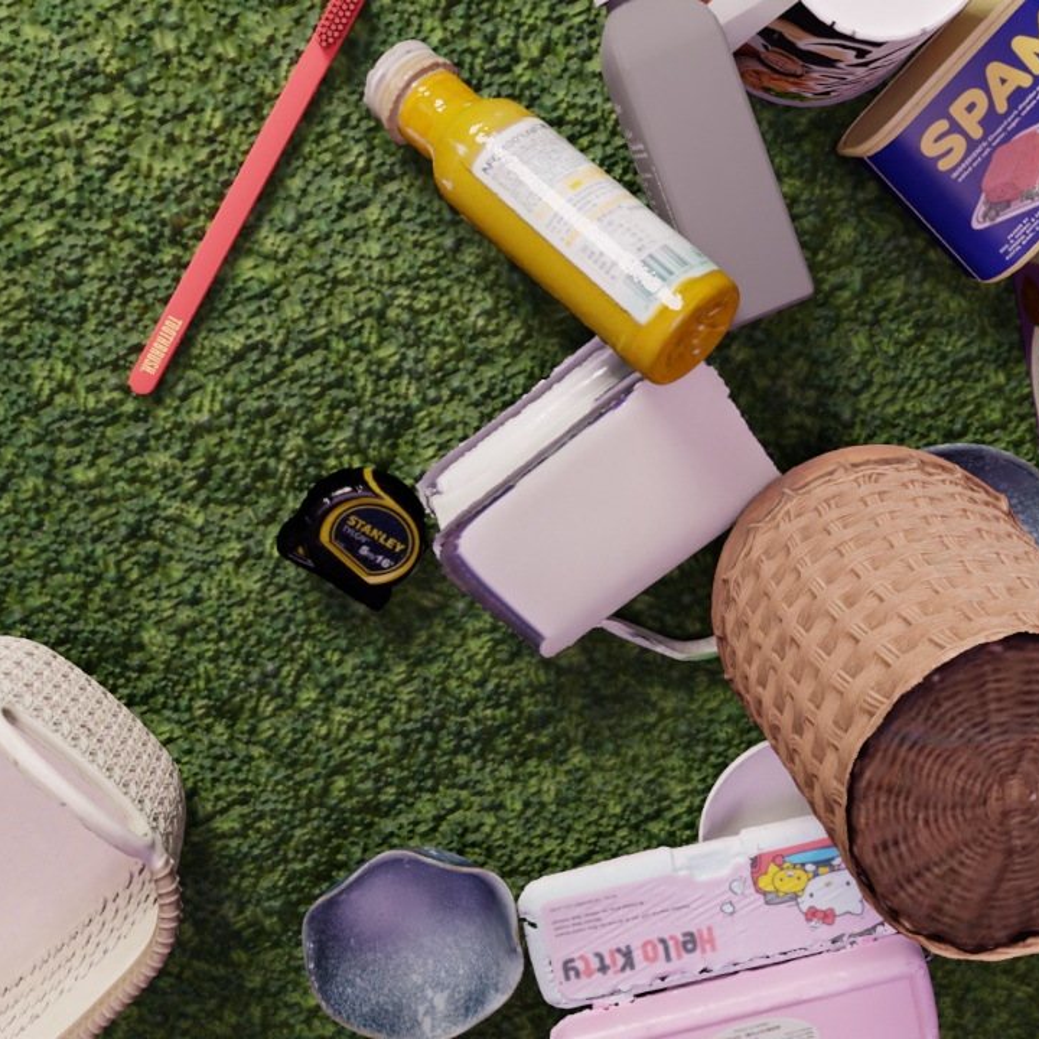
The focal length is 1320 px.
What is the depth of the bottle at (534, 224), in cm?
55.7
